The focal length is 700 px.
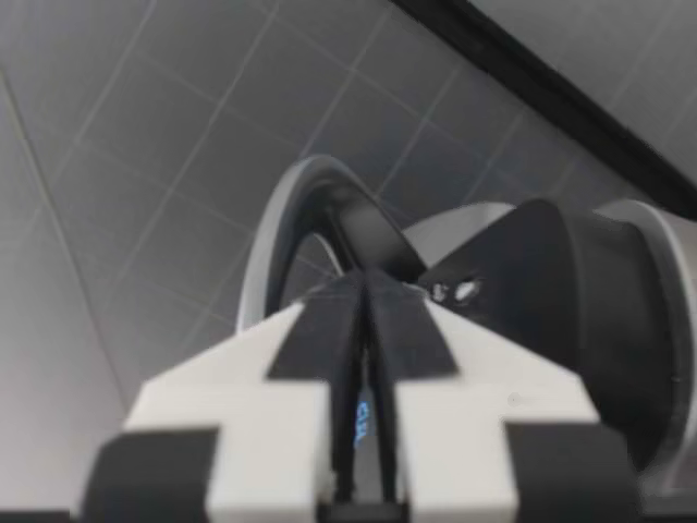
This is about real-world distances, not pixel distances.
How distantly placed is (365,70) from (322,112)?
30mm

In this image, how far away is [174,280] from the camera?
14.06 inches

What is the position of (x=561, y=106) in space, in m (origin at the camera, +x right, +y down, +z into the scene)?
(0.101, -0.081, 0.369)

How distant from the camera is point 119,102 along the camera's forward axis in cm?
32.3

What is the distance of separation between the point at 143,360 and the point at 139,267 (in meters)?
0.052

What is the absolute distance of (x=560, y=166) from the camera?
39.4 cm

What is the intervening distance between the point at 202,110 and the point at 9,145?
3.46 inches

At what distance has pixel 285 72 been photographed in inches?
13.34

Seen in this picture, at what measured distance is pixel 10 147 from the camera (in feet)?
1.040

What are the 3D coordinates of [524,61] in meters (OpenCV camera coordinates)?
(0.078, -0.099, 0.351)

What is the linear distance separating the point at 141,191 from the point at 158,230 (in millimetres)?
21

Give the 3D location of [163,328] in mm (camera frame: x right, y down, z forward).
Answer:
(-108, 37, 363)

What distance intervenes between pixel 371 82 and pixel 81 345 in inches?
7.87

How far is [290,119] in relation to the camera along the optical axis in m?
0.347

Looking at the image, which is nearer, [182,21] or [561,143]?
[182,21]

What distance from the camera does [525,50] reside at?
34.9 cm

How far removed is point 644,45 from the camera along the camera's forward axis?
14.35 inches

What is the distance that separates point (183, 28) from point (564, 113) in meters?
0.199

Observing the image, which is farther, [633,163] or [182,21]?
[633,163]

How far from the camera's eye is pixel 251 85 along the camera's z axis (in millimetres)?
336
